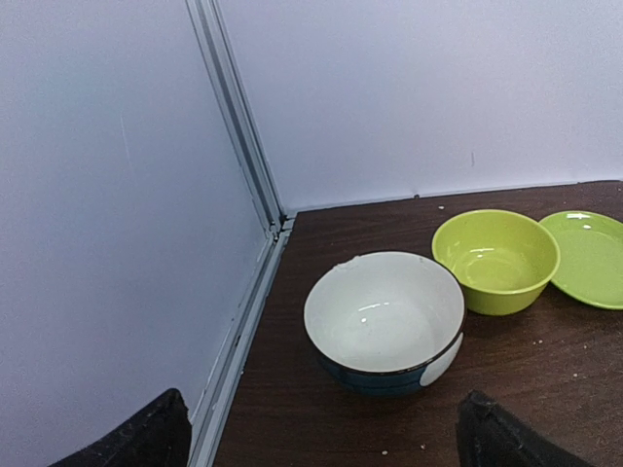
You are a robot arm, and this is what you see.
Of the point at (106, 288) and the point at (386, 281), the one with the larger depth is the point at (386, 281).
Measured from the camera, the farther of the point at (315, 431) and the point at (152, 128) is the point at (152, 128).
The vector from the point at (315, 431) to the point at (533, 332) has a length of 19 cm.
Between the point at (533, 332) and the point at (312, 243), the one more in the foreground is the point at (533, 332).
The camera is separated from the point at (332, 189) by 49 cm.
